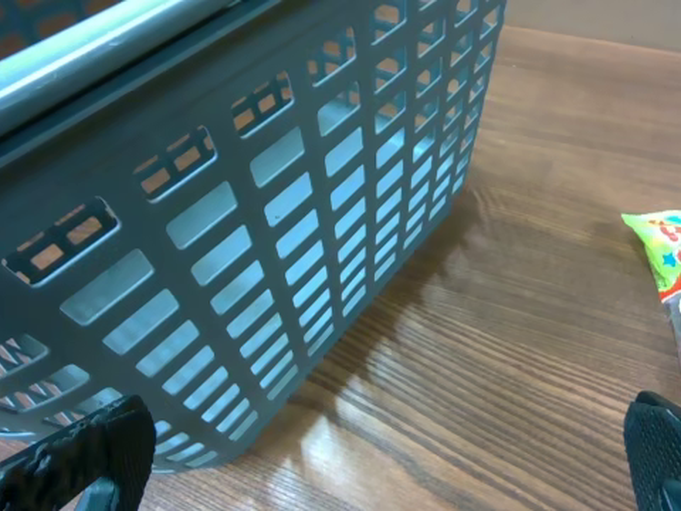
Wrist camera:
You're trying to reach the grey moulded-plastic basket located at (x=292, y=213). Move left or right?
Left.
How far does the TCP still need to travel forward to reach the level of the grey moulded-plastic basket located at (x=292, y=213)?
113 millimeters.
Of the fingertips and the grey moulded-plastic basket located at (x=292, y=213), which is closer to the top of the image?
The grey moulded-plastic basket located at (x=292, y=213).
